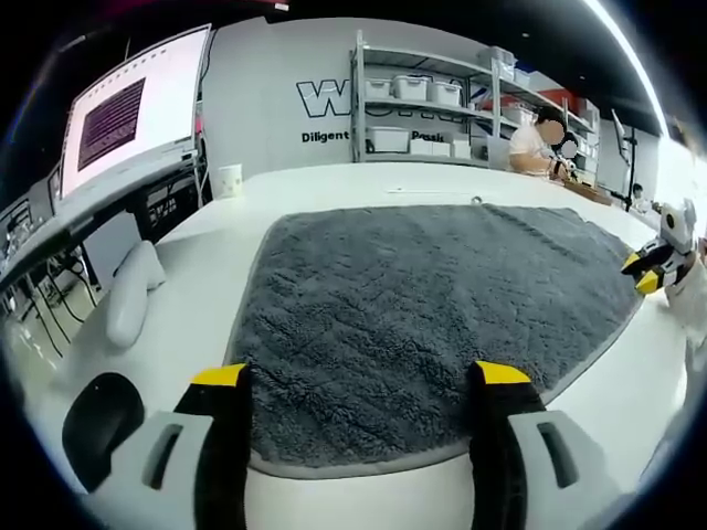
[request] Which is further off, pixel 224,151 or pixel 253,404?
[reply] pixel 224,151
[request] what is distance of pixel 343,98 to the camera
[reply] about 213.5 centimeters
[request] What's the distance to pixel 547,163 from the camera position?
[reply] about 100.7 centimeters
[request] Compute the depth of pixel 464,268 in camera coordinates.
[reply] about 20.4 centimeters
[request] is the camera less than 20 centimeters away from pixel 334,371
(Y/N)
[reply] Y
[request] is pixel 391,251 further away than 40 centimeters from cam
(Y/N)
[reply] N
